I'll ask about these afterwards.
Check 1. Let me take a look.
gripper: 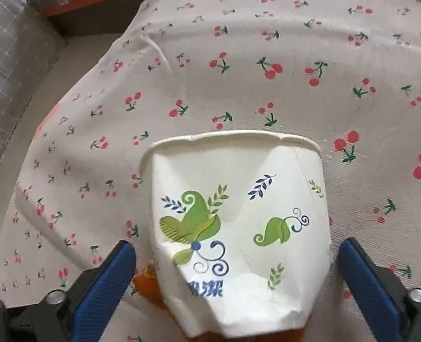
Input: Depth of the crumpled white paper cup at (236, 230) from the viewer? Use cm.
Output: about 9.3 cm
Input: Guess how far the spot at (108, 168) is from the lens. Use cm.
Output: about 17.2 cm
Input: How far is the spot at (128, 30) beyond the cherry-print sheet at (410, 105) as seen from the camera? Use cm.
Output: about 16.7 cm
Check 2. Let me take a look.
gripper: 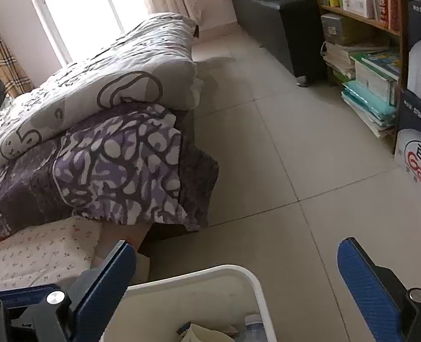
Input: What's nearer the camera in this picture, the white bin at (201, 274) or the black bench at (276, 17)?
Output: the white bin
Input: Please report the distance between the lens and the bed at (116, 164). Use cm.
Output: about 45.9 cm
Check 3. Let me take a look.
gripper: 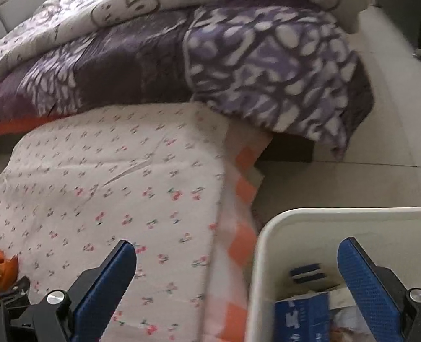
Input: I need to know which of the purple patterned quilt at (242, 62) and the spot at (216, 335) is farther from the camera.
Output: the purple patterned quilt at (242, 62)
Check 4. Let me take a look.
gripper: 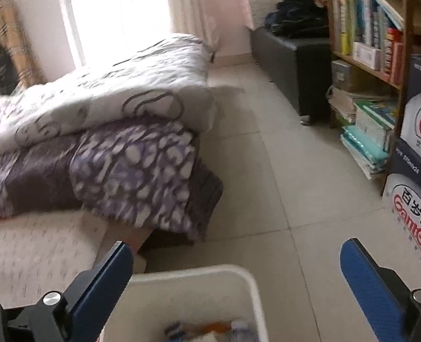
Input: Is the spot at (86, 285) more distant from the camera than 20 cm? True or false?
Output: false
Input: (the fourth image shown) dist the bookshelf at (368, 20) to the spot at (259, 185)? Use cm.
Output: about 69.3 cm
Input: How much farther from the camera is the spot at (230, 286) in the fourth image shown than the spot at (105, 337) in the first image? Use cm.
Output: 21.6 cm
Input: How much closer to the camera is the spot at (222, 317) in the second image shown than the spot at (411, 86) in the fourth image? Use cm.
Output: 6.7 cm
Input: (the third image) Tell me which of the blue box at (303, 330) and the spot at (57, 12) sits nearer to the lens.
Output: the blue box at (303, 330)
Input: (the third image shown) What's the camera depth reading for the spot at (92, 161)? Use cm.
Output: about 36.8 cm
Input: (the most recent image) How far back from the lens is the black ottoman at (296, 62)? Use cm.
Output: about 94.1 cm
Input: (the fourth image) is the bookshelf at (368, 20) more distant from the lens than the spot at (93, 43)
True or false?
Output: false
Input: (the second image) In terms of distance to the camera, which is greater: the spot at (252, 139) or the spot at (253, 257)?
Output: the spot at (252, 139)
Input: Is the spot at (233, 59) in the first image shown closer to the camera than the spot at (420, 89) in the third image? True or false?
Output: true
